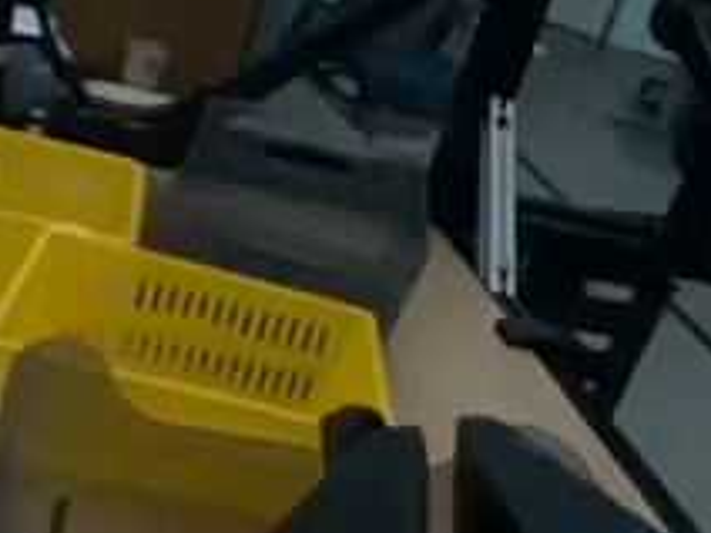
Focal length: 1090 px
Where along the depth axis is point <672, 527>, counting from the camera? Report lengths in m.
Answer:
0.522 meters
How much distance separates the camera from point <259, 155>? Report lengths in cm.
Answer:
78.8 centimeters
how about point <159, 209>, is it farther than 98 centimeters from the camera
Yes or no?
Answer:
no
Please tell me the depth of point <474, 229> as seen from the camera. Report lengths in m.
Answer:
0.804 meters
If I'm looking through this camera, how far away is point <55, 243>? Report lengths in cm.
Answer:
49.1 centimeters
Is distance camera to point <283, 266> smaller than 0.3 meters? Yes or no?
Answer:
no
